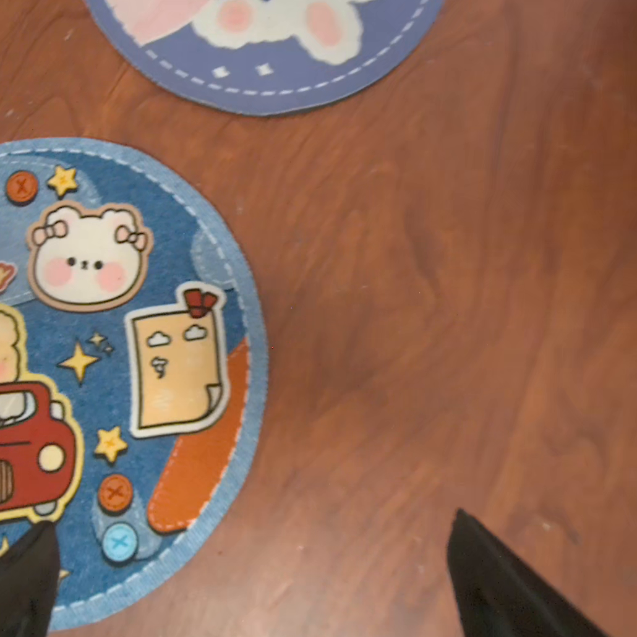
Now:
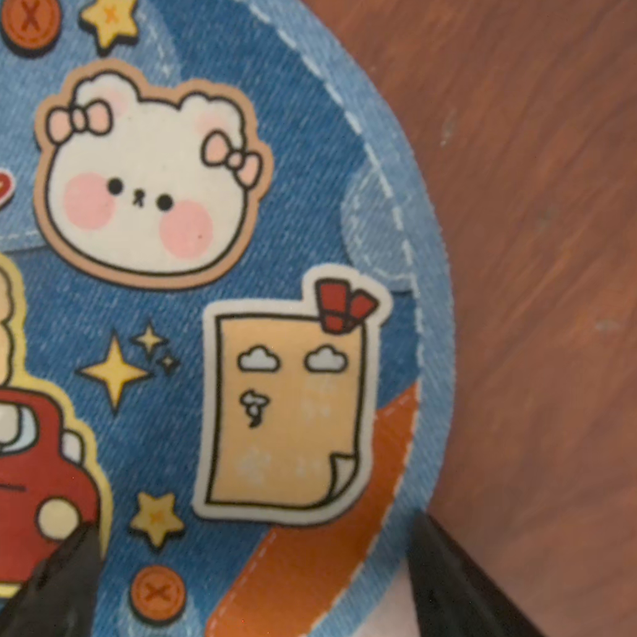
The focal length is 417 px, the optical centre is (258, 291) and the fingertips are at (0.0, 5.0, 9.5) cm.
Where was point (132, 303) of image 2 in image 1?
[85, 321]
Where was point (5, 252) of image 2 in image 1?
[12, 305]
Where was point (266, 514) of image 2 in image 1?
[174, 428]
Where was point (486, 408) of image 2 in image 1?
[287, 344]
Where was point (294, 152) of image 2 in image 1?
[162, 229]
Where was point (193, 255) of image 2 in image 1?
[116, 289]
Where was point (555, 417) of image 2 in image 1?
[326, 342]
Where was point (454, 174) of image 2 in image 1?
[247, 227]
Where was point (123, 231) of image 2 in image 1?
[77, 283]
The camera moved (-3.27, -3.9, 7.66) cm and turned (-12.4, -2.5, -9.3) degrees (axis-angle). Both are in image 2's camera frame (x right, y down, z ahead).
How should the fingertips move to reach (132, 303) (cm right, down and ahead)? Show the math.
Match in image 1: (85, 321)
Lens distortion: small
With the camera's turn undone = (85, 321) rotated by (12.4, 2.5, 9.3) degrees = (108, 204)
Shift in y = 204 − 303 = -99 px
Pixels from centre = 204 − 291 = -87 px
Depth = (focal length × move down − pixels from centre × move ahead) / shift = (417 × (-3.9) − (-87) × 7.66) / (-99) = (-1626.3 − (-666.42)) / (-99) = -959.88 / (-99) = 9.7 cm
Right of the camera = (x − centre x) × depth / focal length = (132 − 258) × 9.7 / 417 = -2.9 cm
Down from the camera = (y − centre y) × depth / focal length = (303 − 291) × 9.7 / 417 = 0.3 cm
From the fingertips = (right, down, depth) − fingertips = (-2.9, 0.3, 9.7) − (0.0, 5.0, 9.5) = (-2.9, -4.7, 0.2) cm
Would the fingertips close on that exact spot? no
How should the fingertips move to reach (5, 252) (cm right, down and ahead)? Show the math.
Match in image 1: (12, 305)
Lens distortion: small
With the camera's turn undone = (12, 305) rotated by (12.4, 2.5, 9.3) degrees = (38, 176)
Shift in y = 176 − 252 = -76 px
Pixels from centre = 176 − 291 = -115 px
Depth = (focal length × move down − pixels from centre × move ahead) / shift = (417 × (-3.9) − (-115) × 7.66) / (-76) = (-1626.3 − (-880.9)) / (-76) = -745.4 / (-76) = 9.8 cm
Right of the camera = (x − centre x) × depth / focal length = (5 − 258) × 9.8 / 417 = -5.9 cm
Down from the camera = (y − centre y) × depth / focal length = (252 − 291) × 9.8 / 417 = -0.9 cm
From the fingertips = (right, down, depth) − fingertips = (-5.9, -0.9, 9.8) − (0.0, 5.0, 9.5) = (-5.9, -5.9, 0.3) cm
Would the fingertips close on that exact spot? no
